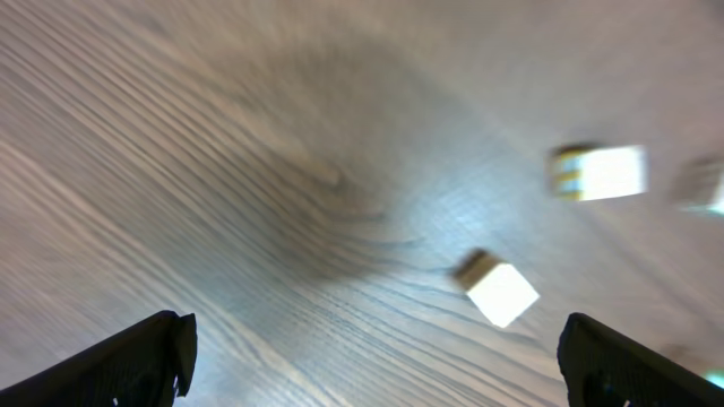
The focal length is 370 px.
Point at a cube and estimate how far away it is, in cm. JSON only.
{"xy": [596, 173], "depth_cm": 22.2}
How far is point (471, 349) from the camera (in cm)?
26.0
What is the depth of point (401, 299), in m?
0.26
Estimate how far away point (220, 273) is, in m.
0.25
